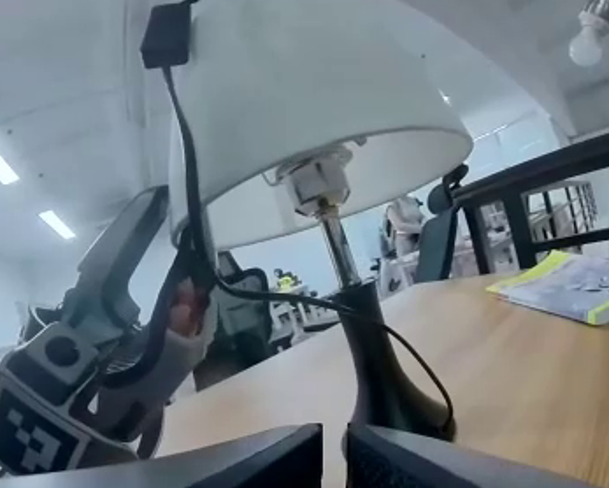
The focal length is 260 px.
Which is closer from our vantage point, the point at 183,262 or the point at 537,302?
the point at 183,262

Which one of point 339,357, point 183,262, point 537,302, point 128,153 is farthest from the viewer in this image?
point 128,153

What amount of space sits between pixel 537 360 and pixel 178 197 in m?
0.336

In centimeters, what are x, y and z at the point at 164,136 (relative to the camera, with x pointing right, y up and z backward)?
(-203.8, 161.4, -368.3)

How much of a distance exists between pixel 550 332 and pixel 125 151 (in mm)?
4683

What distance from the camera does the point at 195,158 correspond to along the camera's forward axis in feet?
0.381

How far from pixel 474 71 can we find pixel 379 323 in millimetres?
5305

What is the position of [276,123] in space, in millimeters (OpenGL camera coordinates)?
(-12, 49, -107)

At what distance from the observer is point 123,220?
167 mm

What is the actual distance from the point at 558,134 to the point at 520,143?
27.04 inches

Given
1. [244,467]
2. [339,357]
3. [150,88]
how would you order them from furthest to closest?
[150,88] > [339,357] > [244,467]

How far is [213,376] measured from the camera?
115.2 cm

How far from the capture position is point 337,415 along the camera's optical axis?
0.807 ft

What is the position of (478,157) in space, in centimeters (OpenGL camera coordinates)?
(317.2, 174.9, -437.0)

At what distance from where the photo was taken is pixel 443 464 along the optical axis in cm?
5.2

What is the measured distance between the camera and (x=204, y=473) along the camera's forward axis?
5.4 cm

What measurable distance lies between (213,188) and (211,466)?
0.101 metres

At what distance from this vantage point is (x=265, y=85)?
0.375 feet

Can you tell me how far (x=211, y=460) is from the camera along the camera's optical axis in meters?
0.061

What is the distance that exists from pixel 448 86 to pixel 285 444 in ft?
18.066

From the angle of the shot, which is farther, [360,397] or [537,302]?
[537,302]

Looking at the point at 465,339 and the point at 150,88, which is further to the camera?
the point at 150,88

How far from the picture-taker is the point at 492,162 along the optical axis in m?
4.174
